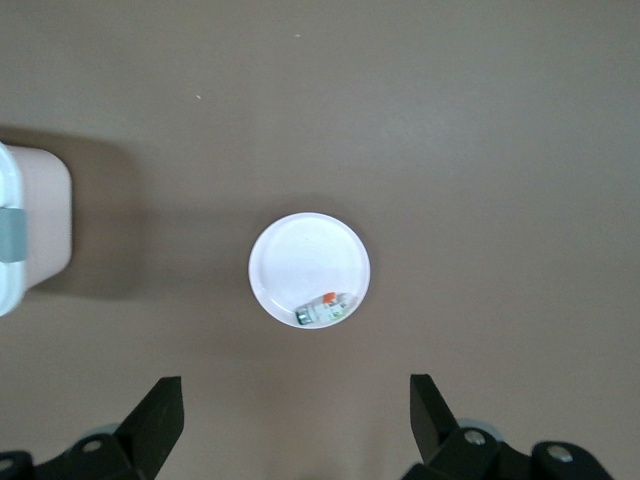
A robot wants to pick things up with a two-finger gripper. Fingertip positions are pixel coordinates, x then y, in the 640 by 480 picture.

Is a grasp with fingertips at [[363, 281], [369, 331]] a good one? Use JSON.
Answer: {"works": false, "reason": "finger_hits_object"}

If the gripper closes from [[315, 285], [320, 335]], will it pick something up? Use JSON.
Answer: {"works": true}

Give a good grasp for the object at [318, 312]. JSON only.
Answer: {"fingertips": [[246, 253], [266, 258]]}

